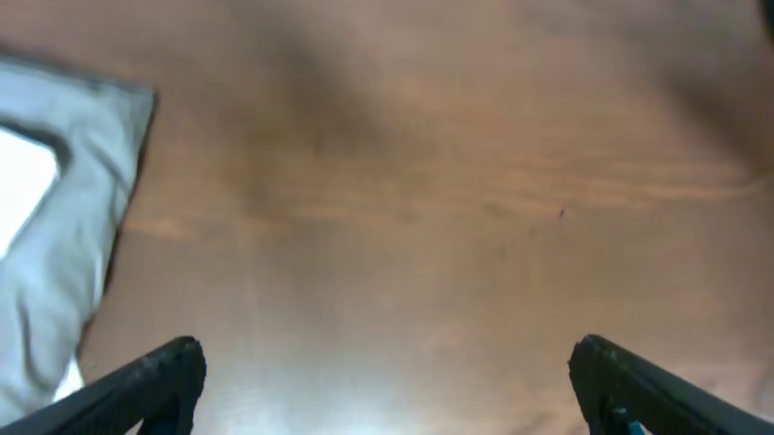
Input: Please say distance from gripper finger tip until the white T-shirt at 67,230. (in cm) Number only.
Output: 25.6
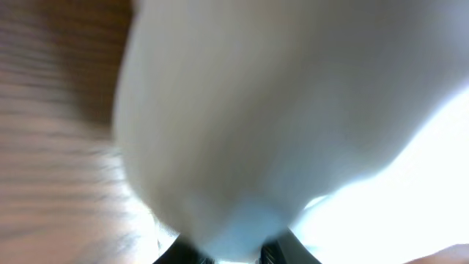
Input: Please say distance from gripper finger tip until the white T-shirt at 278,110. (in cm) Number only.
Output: 5.1
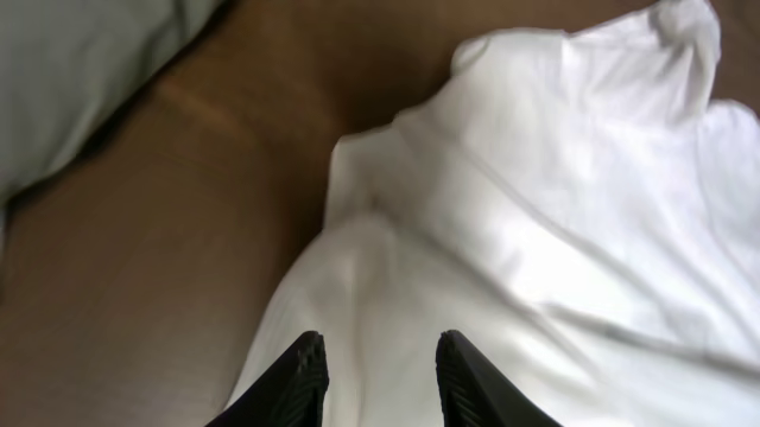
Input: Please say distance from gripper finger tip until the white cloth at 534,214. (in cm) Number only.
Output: 16.0
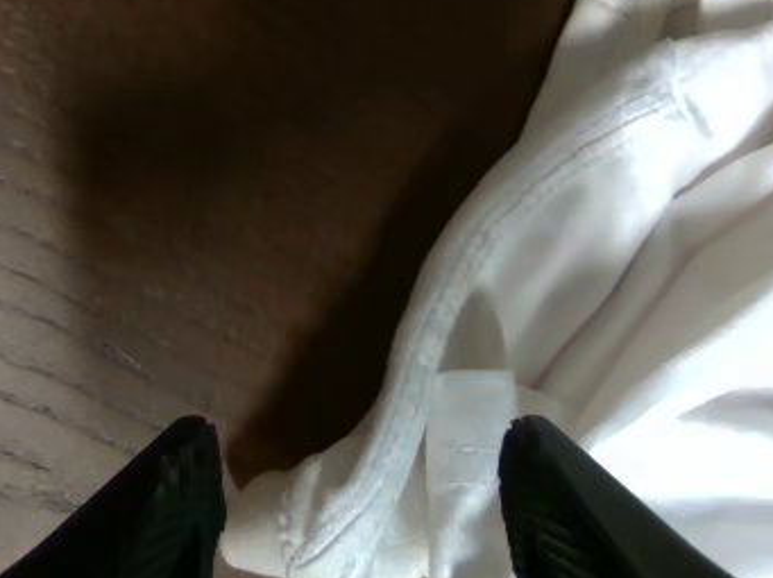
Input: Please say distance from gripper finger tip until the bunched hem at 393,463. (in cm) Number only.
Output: 2.9
